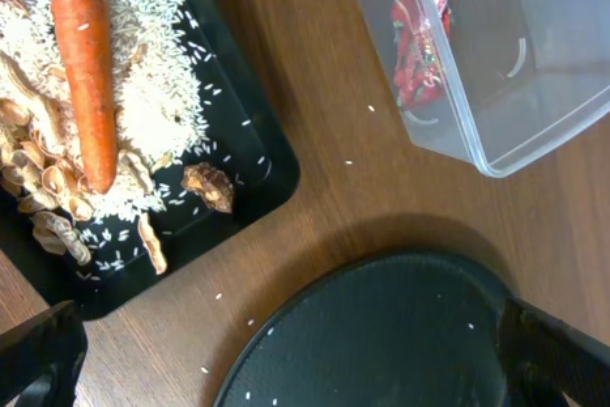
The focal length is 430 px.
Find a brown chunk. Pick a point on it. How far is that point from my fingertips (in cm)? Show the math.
Where the fingertips would meet: pixel (289, 322), depth: about 9.5 cm
Brown chunk: pixel (207, 182), depth: about 30.6 cm
Ahead = object depth - fingertip depth = 30.6 - 9.5 = 21.1 cm
Right of the fingertips: about -6.2 cm
Down from the fingertips: about -2.6 cm
Straight-line distance = sqrt(ahead^2 + right^2 + down^2) = sqrt(21.1^2 + (-6.2)^2 + (-2.6)^2) = 22.1 cm
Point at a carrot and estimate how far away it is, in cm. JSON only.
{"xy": [79, 5], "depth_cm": 24.8}
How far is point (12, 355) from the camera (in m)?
0.072
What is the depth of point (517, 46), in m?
0.401
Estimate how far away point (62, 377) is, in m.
0.086
